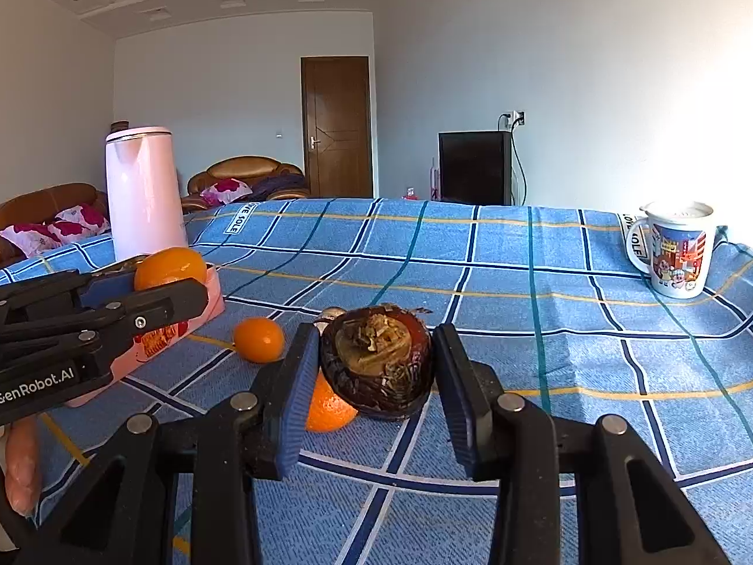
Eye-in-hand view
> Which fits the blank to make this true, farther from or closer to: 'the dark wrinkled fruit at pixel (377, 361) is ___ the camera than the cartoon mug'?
closer to
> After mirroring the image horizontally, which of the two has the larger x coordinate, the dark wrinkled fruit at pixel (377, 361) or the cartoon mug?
the dark wrinkled fruit
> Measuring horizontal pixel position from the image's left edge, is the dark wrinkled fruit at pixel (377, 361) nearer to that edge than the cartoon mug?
yes
